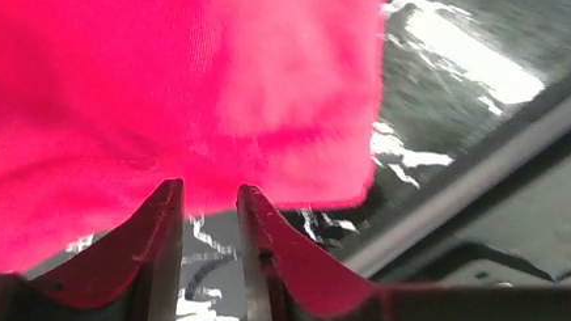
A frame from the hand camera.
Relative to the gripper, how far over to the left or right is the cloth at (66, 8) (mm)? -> left 36 millimeters
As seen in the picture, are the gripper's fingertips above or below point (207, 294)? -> above
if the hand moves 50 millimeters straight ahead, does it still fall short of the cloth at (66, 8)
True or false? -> false
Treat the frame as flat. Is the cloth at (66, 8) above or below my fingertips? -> above
